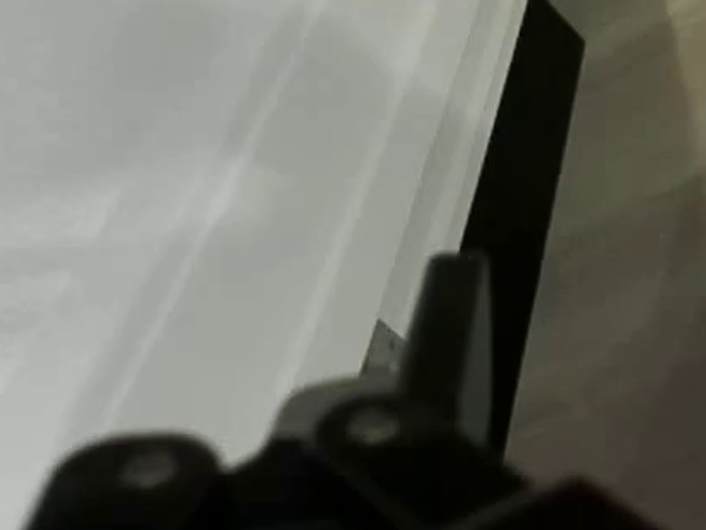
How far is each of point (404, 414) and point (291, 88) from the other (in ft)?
1.749

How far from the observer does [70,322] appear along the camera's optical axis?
0.618 m

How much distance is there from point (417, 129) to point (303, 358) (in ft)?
0.611

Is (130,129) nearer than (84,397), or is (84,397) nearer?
(84,397)

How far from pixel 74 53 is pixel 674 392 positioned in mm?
1688

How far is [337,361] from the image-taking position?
56.8 cm

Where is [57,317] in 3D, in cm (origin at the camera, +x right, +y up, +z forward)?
(-13.6, -2.3, 63.6)

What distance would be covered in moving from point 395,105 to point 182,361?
0.228m

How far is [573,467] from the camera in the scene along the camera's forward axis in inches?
97.45

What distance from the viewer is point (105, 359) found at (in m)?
0.516

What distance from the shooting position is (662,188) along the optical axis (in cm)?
185.2

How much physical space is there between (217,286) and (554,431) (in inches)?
76.50

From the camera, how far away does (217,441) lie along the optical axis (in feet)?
1.668

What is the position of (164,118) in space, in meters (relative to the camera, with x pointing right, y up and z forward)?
(-0.106, 0.086, 0.755)

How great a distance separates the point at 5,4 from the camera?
2.345 feet

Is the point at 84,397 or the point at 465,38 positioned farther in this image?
the point at 465,38

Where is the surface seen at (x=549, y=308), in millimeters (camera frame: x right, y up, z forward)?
(337, -76, 2147)

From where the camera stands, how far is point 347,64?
0.681 metres

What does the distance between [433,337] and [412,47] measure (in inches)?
23.86

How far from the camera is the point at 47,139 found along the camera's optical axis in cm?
69.5
